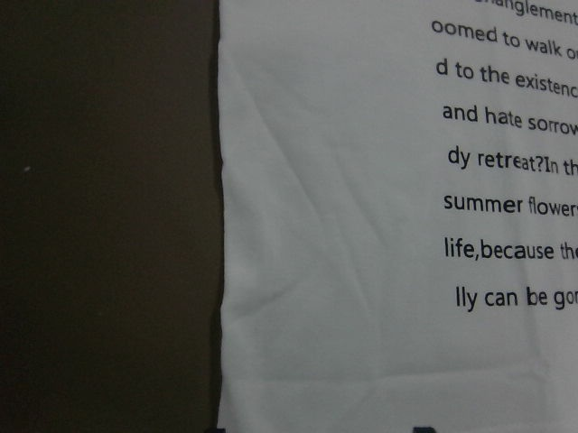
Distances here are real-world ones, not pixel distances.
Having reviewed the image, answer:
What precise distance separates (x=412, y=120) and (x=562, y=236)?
100mm

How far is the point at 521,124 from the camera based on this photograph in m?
0.22

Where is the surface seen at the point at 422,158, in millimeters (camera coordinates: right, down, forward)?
(62, -28, 197)

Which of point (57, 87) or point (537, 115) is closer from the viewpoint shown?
point (57, 87)

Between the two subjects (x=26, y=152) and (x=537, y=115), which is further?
(x=537, y=115)

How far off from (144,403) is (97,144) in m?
0.10

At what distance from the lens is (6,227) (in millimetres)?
145

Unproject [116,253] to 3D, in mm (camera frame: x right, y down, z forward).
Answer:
(-63, 13, 154)

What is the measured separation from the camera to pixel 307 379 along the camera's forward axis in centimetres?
16.7

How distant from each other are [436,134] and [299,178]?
7.4cm

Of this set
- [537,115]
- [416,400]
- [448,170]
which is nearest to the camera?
[416,400]

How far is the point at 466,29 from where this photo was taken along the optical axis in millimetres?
214

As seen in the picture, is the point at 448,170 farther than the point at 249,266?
Yes

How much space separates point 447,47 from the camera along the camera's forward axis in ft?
0.69

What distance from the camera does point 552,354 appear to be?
0.20 metres

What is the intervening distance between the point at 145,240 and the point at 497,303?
0.526 ft

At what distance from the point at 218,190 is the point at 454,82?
0.426 ft

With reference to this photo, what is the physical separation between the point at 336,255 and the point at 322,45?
0.310 feet

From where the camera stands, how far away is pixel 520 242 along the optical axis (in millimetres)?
206

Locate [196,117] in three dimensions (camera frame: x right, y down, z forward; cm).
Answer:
(-3.8, -4.1, 17.0)

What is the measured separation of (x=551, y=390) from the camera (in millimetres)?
199

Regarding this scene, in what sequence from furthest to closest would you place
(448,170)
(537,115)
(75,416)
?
(537,115), (448,170), (75,416)

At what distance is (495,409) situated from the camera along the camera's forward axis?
18.9cm
